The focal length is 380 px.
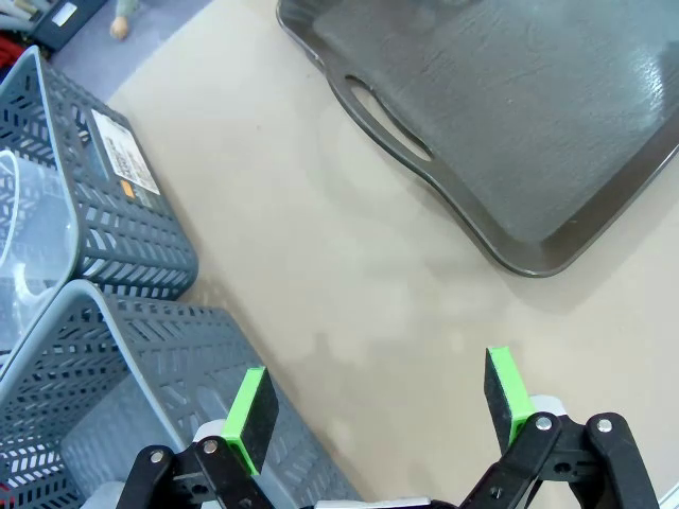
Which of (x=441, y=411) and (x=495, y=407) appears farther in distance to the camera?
(x=441, y=411)

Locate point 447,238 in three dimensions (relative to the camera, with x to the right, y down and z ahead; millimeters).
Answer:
(67, -14, 241)

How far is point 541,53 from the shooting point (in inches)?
9.05

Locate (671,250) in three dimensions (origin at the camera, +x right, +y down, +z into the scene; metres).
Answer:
(0.232, -0.007, 0.201)

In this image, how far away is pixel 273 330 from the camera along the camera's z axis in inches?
10.32

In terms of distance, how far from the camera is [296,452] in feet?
0.687

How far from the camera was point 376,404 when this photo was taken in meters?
0.241

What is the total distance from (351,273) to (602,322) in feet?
0.567

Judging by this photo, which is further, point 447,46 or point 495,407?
point 447,46

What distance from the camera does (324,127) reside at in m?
0.267

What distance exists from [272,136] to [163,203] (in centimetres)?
10.0

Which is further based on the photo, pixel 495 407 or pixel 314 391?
pixel 314 391

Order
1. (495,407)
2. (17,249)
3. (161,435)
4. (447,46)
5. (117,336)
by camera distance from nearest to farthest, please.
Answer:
(495,407)
(117,336)
(17,249)
(447,46)
(161,435)

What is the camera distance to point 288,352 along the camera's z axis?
25.8cm

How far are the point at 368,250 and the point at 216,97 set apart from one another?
0.184 m

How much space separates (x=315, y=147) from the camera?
267 mm

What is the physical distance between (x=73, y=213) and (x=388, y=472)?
0.246 meters

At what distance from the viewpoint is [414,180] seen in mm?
249

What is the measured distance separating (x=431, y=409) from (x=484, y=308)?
0.074m

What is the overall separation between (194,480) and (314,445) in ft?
0.531

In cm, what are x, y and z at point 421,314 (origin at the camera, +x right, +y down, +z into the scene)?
(5.0, 3.4, 24.0)

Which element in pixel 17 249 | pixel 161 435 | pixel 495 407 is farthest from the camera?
pixel 161 435

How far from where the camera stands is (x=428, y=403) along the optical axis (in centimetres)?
23.3
